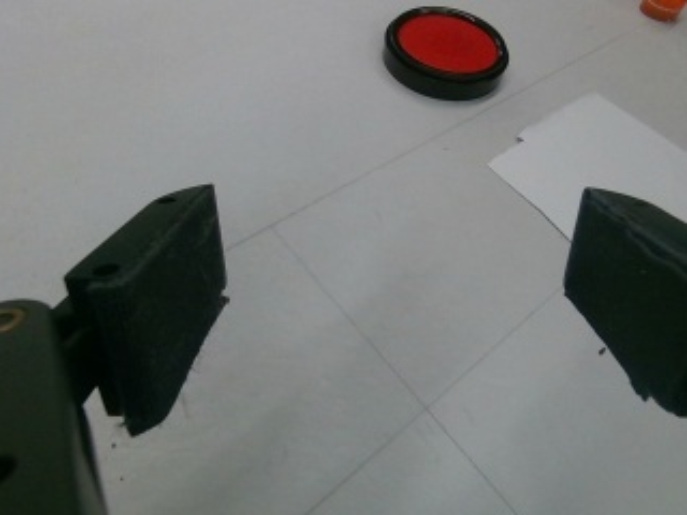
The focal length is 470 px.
The camera is separated from pixel (132,192) by 19.0 centimeters.
In this image, the depth of pixel (28,200) is roughly 18.3 centimeters.
Between pixel (179,125) and pixel (207,370), the one lying at greater depth is pixel (179,125).
The paper near (640,170) is at a depth of 22.5 centimeters.
